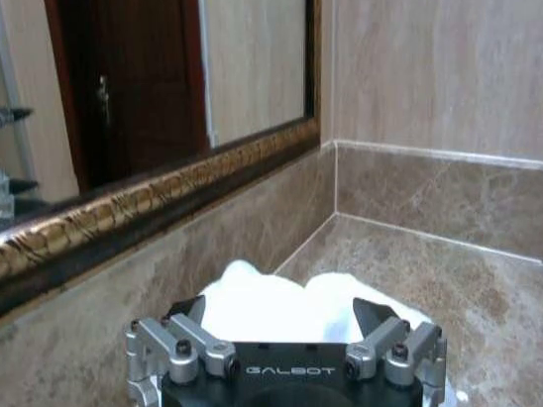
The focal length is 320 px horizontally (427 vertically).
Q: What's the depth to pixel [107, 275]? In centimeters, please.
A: About 29 centimeters.
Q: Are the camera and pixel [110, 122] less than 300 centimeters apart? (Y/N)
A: Y.
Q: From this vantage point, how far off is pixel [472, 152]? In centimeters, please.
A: About 57 centimeters.
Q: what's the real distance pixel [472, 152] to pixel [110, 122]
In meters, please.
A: About 1.23 meters.
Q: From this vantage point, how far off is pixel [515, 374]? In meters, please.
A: About 0.36 meters.
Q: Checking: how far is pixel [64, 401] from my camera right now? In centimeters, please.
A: About 27 centimeters.
